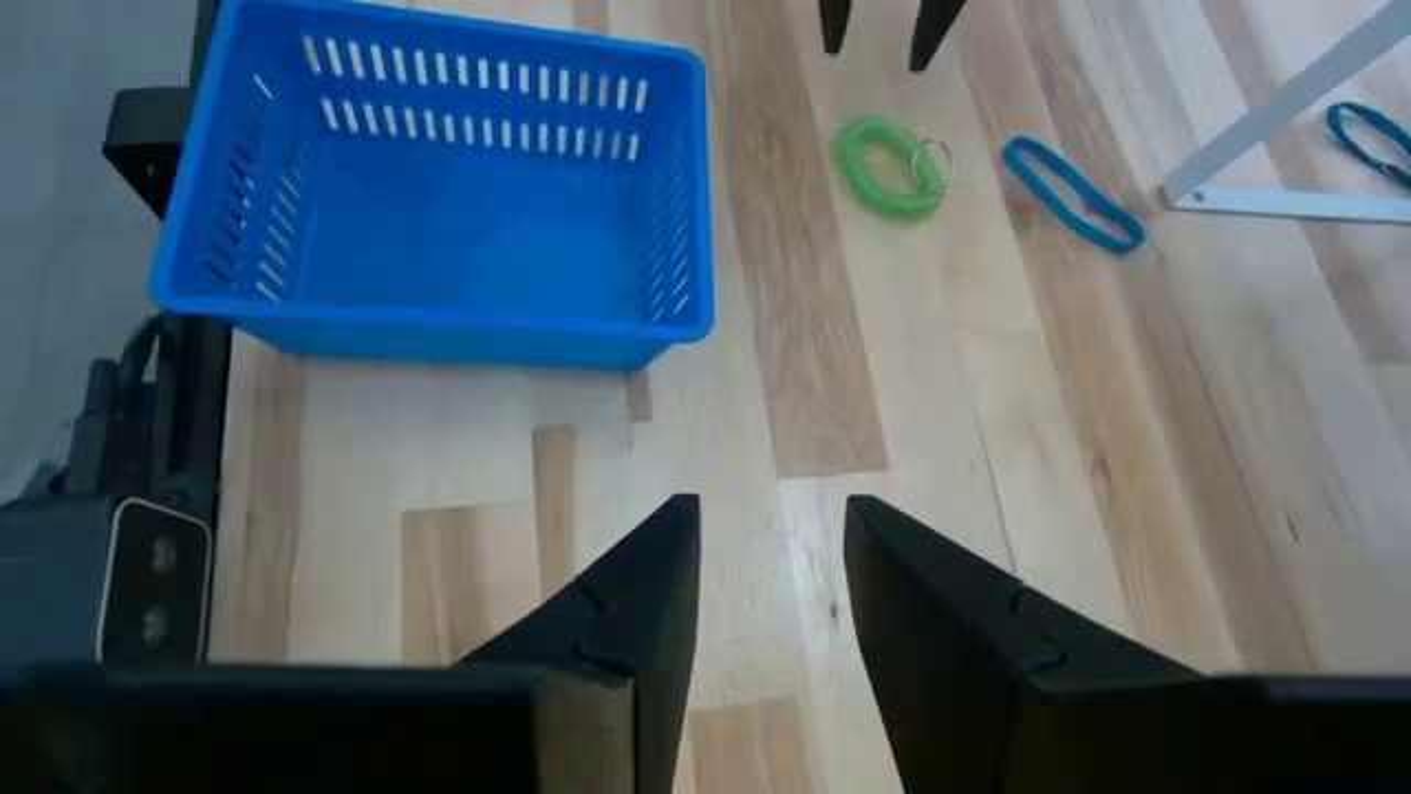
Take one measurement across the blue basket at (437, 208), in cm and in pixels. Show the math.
True size ~ 15.1 cm
Opposite edges: (181, 163), (708, 216)
Size in the image = sqrt((708 - 181)**2 + (216 - 163)**2) = 530 px
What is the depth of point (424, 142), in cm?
27.5
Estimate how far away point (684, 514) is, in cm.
9.7
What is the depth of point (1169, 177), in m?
0.356
